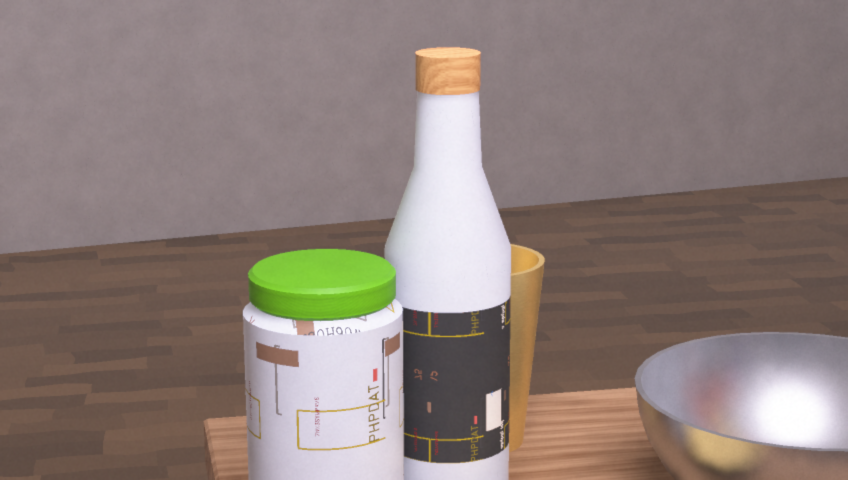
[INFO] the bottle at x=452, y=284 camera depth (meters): 0.8
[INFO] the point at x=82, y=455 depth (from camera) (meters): 2.7
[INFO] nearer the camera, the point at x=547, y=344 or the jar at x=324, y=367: jar at x=324, y=367
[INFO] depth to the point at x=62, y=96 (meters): 3.7
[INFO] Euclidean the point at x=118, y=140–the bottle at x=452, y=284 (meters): 3.1
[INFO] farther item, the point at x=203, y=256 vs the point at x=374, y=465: point at x=203, y=256
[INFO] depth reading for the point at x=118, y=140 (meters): 3.8
